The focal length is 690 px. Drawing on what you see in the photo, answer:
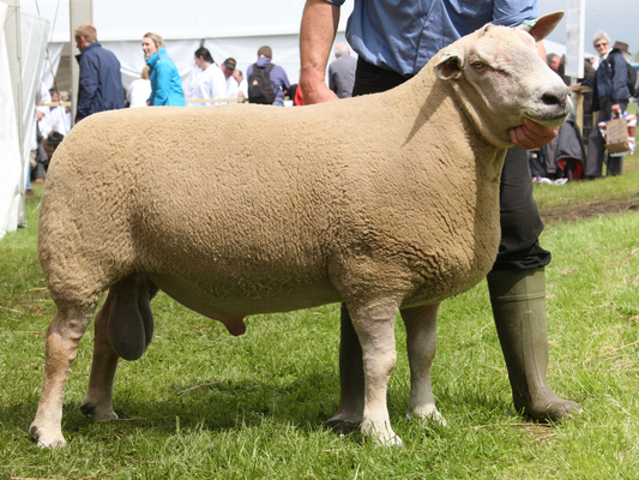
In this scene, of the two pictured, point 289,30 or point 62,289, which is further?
point 289,30

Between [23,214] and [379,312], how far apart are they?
691 cm

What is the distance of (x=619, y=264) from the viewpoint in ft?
14.2

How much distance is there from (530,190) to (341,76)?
542 cm

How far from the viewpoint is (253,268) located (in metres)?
2.28

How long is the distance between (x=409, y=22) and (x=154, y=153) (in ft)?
3.36

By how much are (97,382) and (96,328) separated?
0.22m

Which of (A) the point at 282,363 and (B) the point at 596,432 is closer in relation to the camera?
(B) the point at 596,432

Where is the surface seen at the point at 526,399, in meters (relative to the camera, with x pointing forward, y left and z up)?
(2.56, -0.77, -0.59)

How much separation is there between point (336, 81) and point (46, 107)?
963cm

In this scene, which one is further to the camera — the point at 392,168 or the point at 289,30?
the point at 289,30

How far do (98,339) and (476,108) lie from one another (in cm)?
170

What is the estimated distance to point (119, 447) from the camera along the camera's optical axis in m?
2.41

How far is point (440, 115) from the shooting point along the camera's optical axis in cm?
223

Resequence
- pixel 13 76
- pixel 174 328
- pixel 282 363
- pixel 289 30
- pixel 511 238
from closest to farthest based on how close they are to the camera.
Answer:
pixel 511 238, pixel 282 363, pixel 174 328, pixel 13 76, pixel 289 30

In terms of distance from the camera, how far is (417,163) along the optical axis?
2.17m

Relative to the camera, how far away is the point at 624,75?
35.1 feet

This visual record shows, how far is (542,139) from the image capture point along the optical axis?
6.87 ft

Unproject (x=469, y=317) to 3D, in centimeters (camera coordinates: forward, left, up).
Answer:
(406, -89, -46)

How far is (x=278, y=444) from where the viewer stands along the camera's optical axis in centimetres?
234

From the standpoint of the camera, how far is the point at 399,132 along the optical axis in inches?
87.5

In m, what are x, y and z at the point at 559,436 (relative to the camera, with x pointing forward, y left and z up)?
(2.32, -0.81, -0.66)

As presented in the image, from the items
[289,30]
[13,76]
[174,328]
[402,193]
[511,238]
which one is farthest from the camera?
[289,30]
